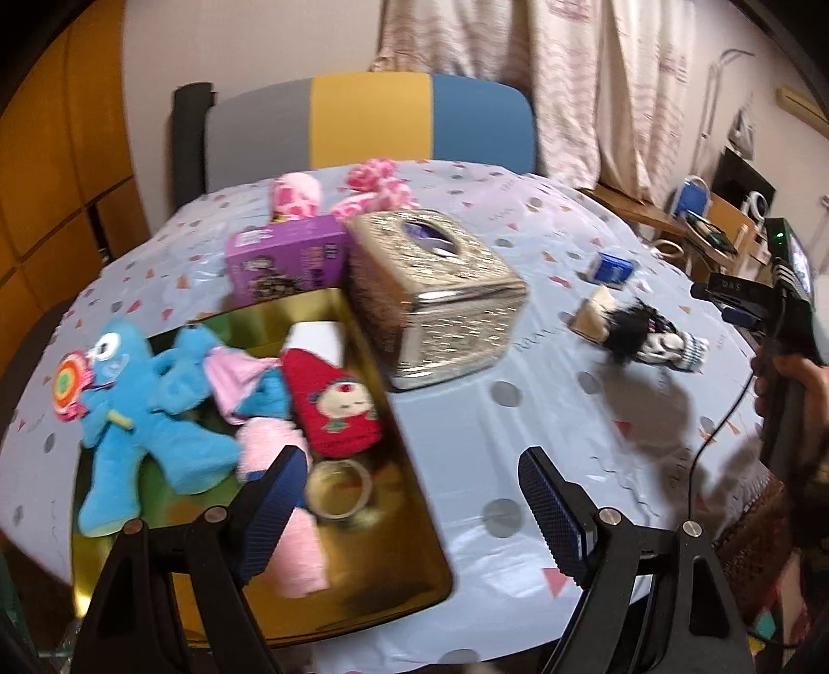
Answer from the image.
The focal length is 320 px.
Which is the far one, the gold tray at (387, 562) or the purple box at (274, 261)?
purple box

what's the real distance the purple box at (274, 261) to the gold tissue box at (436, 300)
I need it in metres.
0.163

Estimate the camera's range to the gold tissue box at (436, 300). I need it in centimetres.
21.8

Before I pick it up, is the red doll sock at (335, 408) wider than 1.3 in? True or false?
true

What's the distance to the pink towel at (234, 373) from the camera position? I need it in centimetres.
22.4

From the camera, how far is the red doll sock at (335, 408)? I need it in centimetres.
21.5

